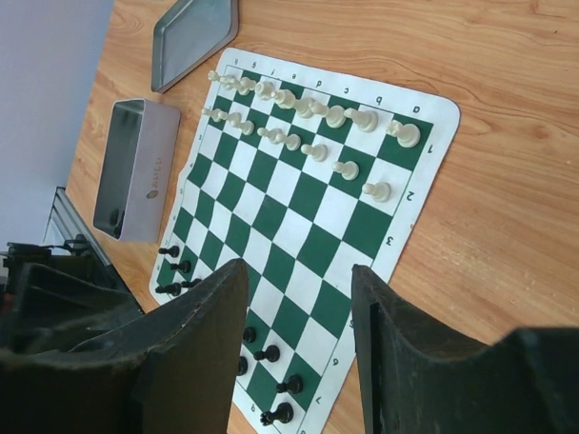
Give the horizontal offset in the image from the fingertips to the black pawn near (291, 385). [cm] Answer in JSON. Count right as positive.
=> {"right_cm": -1.4}
Should the jaws be shifted right to match up with the board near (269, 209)? Answer in JSON.
=> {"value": false}
The board: how far in front of the fingers, along the direction the hand points in cm? Answer in JSON.
=> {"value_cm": 18.9}
